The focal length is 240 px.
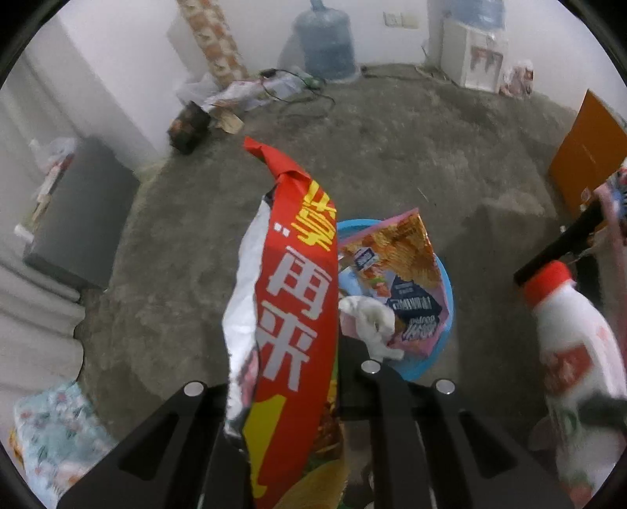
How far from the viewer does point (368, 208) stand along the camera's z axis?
61.3cm

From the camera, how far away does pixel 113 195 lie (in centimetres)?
74.7

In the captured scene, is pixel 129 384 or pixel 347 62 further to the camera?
pixel 347 62

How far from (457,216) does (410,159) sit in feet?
0.777

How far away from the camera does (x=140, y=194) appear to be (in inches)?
34.68

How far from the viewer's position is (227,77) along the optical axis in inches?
34.86

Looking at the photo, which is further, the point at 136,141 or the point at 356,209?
the point at 136,141

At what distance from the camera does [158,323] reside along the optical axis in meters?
0.594

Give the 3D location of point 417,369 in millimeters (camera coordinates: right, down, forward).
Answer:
(143, 147, 290)

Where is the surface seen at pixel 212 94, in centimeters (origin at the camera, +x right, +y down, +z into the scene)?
(-51.8, -86.7, 93.3)

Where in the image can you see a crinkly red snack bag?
(297, 313)

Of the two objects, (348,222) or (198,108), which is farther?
(198,108)

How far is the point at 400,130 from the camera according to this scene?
2.349 ft

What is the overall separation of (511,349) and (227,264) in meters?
0.762

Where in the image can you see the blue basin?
[447, 297]

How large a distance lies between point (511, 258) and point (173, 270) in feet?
3.207

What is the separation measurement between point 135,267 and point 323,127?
855 millimetres

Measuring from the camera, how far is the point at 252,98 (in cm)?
88.4

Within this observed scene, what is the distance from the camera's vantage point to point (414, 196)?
0.604 meters
